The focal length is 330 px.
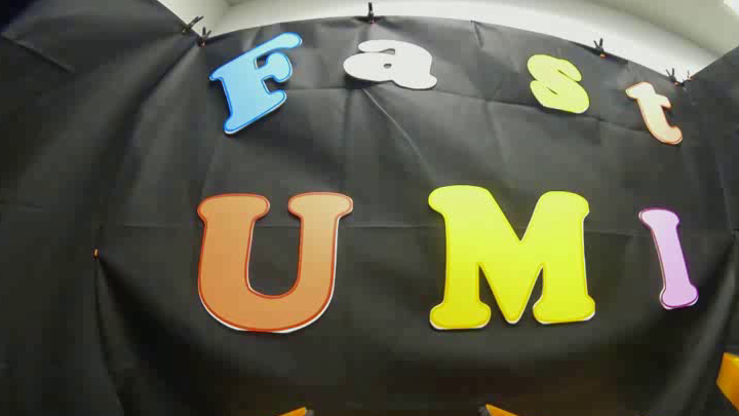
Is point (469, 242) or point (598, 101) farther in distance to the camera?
point (598, 101)

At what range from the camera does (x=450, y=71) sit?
778 mm

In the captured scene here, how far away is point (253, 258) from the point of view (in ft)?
2.011

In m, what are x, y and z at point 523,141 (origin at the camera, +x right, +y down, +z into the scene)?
(0.344, -0.190, 0.687)

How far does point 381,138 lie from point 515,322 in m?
0.512

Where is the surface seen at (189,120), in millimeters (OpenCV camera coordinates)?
(-459, -280, 734)

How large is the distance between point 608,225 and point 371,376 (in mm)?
633

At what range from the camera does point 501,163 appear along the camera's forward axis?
661 millimetres

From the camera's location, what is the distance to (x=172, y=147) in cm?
70.8

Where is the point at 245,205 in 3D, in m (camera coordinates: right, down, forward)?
(-0.257, -0.014, 0.656)

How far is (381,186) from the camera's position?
2.176ft

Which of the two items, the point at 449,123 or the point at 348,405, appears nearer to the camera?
the point at 348,405

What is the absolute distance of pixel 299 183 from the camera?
2.221ft

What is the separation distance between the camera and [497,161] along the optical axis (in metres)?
0.663

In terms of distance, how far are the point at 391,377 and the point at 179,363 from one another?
46.1 cm

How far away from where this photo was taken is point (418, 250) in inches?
23.76

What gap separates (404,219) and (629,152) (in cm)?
66.8

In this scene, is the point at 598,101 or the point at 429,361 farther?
the point at 598,101

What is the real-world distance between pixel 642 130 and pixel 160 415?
1568 millimetres

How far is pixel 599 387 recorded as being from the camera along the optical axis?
48.8 cm

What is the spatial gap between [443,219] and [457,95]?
1.220 feet
